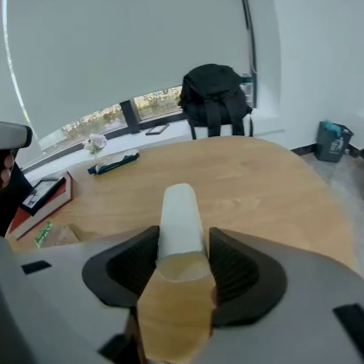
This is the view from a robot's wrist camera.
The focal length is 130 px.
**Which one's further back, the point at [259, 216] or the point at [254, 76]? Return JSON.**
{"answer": "point at [254, 76]"}

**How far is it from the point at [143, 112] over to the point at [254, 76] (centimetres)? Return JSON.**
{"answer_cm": 83.4}

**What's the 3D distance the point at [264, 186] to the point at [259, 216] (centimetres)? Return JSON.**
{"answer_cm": 6.7}

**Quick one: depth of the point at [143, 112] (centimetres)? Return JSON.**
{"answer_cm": 85.2}

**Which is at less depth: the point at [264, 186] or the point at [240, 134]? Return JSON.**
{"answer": "point at [264, 186]"}

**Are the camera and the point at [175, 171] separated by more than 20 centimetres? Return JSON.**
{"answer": true}

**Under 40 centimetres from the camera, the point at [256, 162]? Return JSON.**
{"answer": true}

